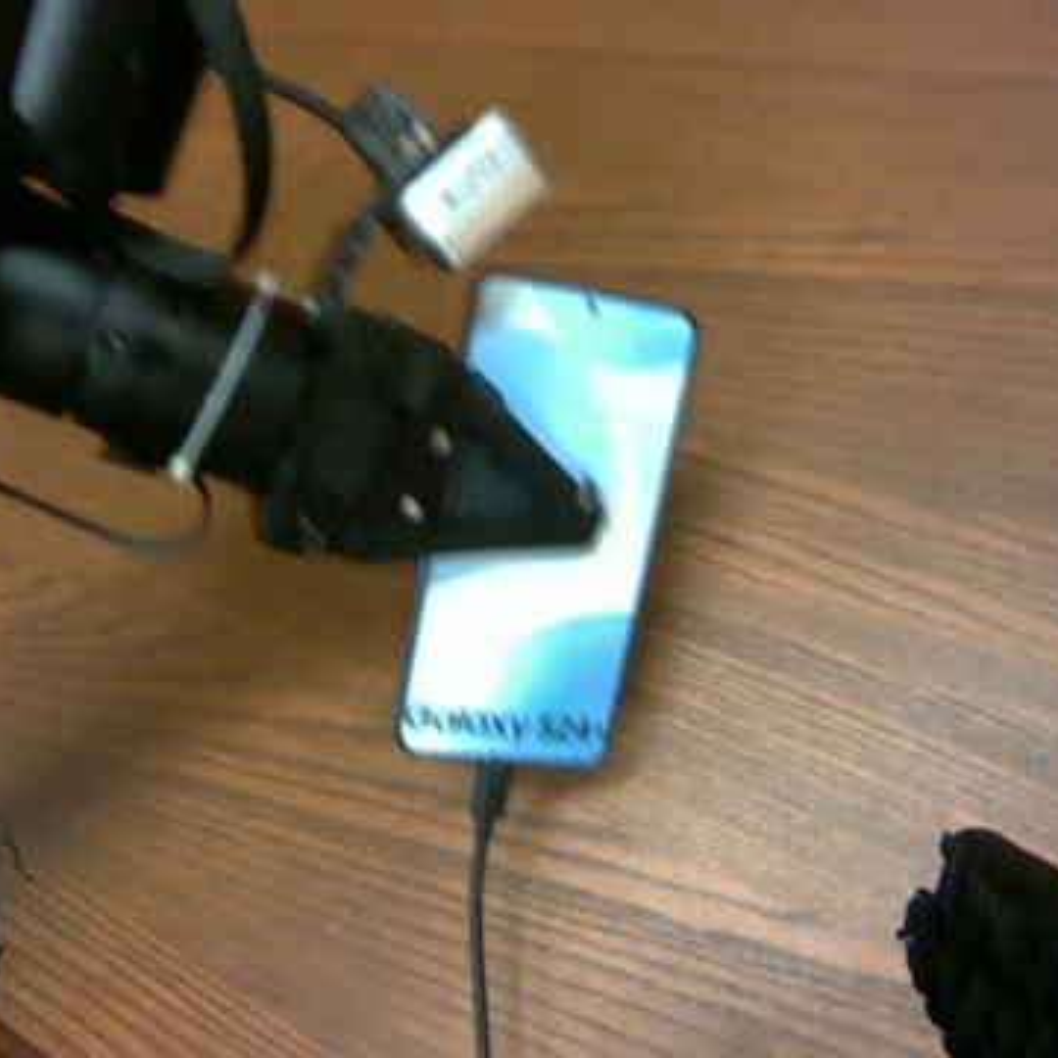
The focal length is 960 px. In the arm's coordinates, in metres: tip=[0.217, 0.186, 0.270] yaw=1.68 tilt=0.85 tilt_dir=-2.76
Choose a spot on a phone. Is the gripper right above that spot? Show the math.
Phone: at (527, 615)
Spot straight below the gripper: (707, 901)
Offset right in the image ≈ -0.041 m
Offset up in the image ≈ 0.083 m
Image right, in the arm's axes = (cos(yaw), sin(yaw)) = (cos(1.68), sin(1.68)) = (-0.109, 0.994)
Image up, in the arm's axes = (-sin(yaw), cos(yaw)) = (-0.994, -0.109)
Move = offset right * image right + offset up * image up = -0.041 * (-0.109, 0.994) + 0.083 * (-0.994, -0.109) = (-0.078, -0.050) m
Target = tip + move = (0.217, 0.186) + (-0.078, -0.050) = (0.139, 0.136) m
Length of the move = sqrt((-0.078)^2 + (-0.050)^2) = 0.093 m
Lined up (within 0.02 m)? 0.093 >= 0.02, so no
